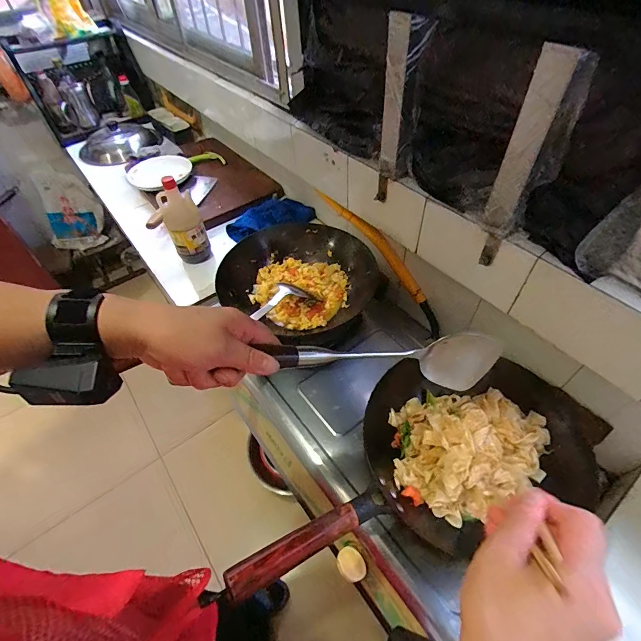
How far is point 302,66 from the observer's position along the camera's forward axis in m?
0.760

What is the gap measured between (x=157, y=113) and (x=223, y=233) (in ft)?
2.509

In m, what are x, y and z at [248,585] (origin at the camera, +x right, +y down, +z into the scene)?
(-0.072, 0.263, 0.358)

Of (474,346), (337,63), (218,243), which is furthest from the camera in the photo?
(218,243)

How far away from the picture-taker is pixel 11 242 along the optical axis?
136.7 cm

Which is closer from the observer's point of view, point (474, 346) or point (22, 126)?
point (474, 346)

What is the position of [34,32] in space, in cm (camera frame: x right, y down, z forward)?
(-94.2, -95.0, 118.7)

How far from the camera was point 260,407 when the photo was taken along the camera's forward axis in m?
0.687

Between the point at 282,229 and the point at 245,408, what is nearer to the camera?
the point at 245,408

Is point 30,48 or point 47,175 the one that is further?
point 47,175

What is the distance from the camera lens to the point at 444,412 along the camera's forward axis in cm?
55.0

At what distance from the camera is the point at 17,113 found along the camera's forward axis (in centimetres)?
138.9

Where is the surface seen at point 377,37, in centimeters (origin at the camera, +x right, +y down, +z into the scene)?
(9.1, -44.9, 57.2)

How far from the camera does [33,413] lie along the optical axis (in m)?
1.520

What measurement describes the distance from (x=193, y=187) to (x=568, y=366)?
112.4cm

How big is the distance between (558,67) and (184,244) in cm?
79.3

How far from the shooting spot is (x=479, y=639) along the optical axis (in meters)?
0.213

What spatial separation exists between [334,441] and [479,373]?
0.273 meters

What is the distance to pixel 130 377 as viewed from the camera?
1.681 meters

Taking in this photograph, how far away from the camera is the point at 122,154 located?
1.322 meters

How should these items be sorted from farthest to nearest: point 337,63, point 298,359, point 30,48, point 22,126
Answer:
point 22,126 → point 30,48 → point 337,63 → point 298,359

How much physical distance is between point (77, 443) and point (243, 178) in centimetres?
138.8

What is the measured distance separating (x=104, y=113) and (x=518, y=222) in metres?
1.700
